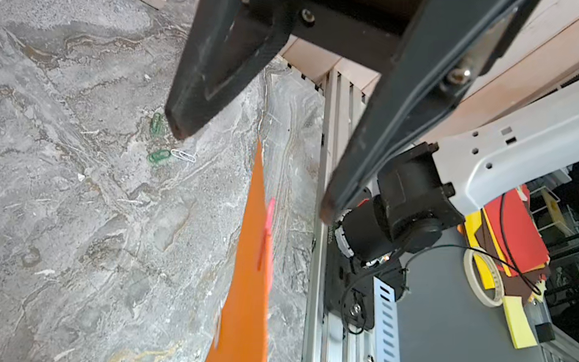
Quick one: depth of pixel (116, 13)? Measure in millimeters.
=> Approx. 432 millimeters
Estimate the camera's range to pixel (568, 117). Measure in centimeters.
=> Approx. 36.9 centimeters
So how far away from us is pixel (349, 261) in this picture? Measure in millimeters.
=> Approx. 484 millimeters
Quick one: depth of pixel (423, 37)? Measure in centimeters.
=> Approx. 10.3 centimeters
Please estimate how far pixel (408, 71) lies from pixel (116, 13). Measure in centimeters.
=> Approx. 42.0 centimeters
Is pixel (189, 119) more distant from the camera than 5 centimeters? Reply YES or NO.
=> YES
